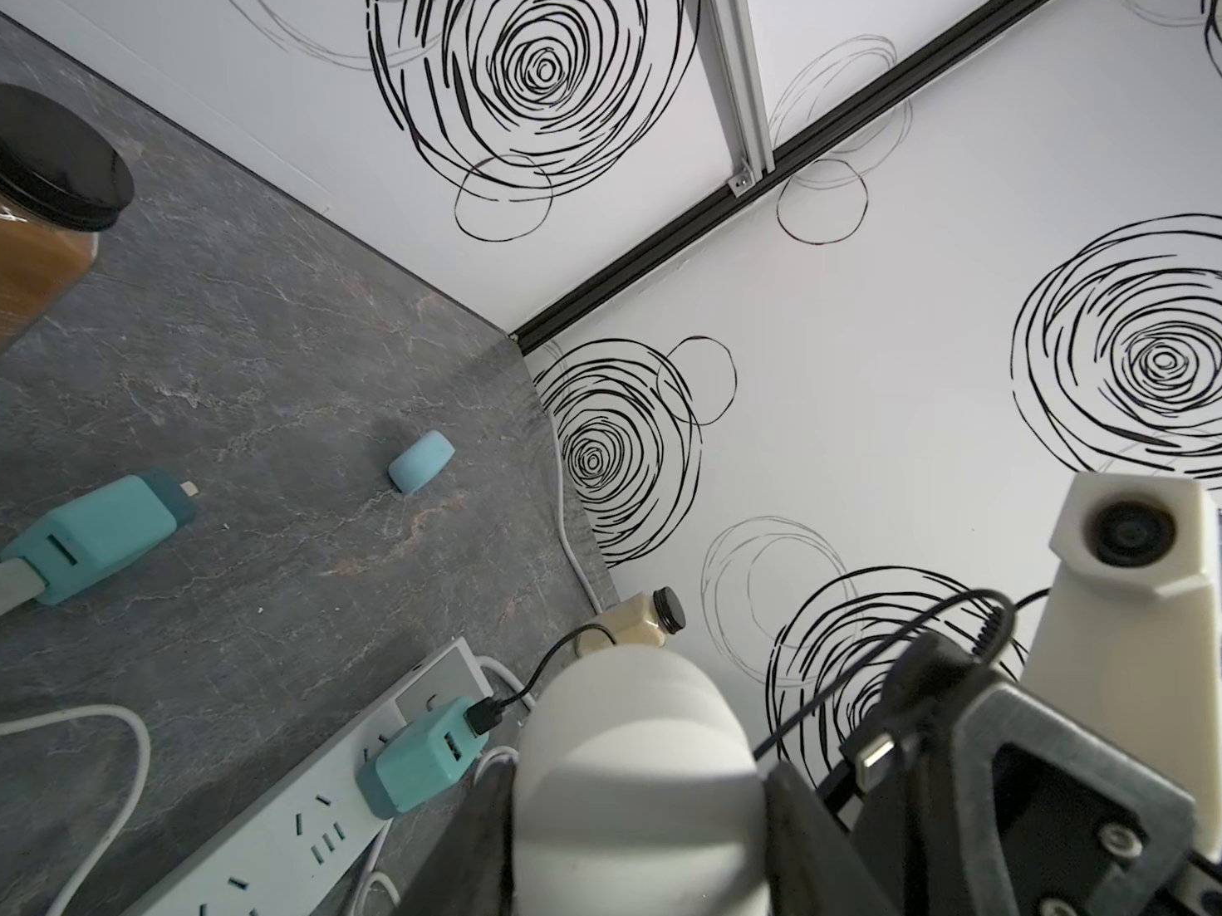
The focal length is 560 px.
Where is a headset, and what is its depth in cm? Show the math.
Location: (637, 779)
Opposite edges: (513, 796), (763, 796)
Span in the image = 763 - 513 = 250 px
True span ≈ 3.7 cm
Depth = focal length · true span / span in the image = 560 · 3.7 / 250 = 8.3 cm
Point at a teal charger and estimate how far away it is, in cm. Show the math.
Location: (418, 766)
Opposite edges: (404, 728), (442, 792)
Span in the image = √((442 - 404)² + (792 - 728)²) = 74 px
True span ≈ 3.3 cm
Depth = focal length · true span / span in the image = 560 · 3.3 / 74 = 25.0 cm
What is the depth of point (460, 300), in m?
0.75
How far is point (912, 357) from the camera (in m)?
0.70
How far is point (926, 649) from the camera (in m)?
0.12
